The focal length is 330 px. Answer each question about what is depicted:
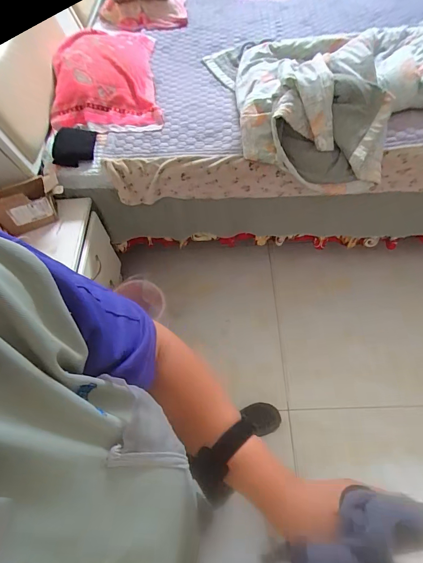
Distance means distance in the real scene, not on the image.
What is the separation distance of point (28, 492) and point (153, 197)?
3.579 feet

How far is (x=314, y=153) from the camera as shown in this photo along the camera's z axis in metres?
1.048

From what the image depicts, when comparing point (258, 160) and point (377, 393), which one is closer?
point (258, 160)

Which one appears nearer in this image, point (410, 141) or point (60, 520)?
point (60, 520)

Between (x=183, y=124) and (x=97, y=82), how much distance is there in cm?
37.4

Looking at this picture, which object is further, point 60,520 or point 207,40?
point 207,40

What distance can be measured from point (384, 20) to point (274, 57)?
0.638 metres

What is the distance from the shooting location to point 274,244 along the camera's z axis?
4.930ft

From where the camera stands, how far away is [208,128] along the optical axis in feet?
3.955

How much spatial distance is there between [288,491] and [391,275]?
1367mm

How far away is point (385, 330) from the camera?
1.395 metres

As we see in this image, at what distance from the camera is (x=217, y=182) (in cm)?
115.5

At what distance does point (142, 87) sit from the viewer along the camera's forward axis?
1255mm

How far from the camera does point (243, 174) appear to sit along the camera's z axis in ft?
3.731

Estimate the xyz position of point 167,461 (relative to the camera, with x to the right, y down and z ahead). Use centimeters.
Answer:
(-3.3, 13.5, 25.0)

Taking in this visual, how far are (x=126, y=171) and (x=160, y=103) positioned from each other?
1.289 feet

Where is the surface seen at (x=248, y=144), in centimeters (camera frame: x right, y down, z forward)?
(12.7, -46.8, 113.9)

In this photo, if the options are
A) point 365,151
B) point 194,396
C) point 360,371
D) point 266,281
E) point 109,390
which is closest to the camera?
point 109,390

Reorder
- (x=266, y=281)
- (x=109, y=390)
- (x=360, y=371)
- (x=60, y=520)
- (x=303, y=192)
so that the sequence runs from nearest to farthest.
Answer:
(x=60, y=520)
(x=109, y=390)
(x=303, y=192)
(x=360, y=371)
(x=266, y=281)

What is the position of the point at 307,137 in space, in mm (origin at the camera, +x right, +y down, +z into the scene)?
(301, -453, 1053)

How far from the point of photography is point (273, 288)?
152.4 cm

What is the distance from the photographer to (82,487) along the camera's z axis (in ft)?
0.653

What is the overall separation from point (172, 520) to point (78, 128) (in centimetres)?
130.2
